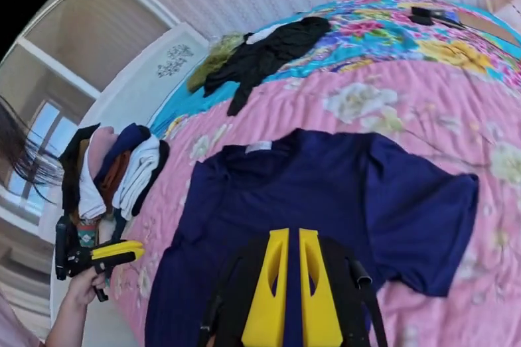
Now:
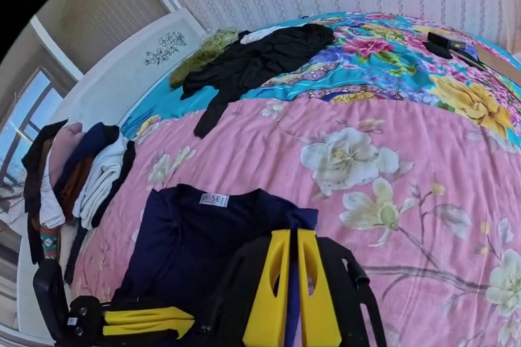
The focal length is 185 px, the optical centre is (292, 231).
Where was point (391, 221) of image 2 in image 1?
[399, 128]
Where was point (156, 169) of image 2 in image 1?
[197, 147]
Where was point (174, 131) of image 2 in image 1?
[206, 119]
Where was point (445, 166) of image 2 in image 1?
[433, 95]
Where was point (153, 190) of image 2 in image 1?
[197, 162]
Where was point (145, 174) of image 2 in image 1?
[186, 155]
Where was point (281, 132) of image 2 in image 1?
[304, 95]
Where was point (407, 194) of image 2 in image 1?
[407, 111]
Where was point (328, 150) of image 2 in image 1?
[344, 98]
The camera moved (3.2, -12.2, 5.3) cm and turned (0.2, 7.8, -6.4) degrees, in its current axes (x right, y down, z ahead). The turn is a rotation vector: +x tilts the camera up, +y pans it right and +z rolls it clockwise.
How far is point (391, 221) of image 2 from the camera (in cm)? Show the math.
Match in image 1: (399, 128)
Lens distortion: too large to triangulate
Estimated depth ≈ 19.1 cm
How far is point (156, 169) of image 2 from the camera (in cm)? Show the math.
Match in image 1: (197, 147)
Lens distortion: too large to triangulate
Estimated depth ≈ 39.3 cm
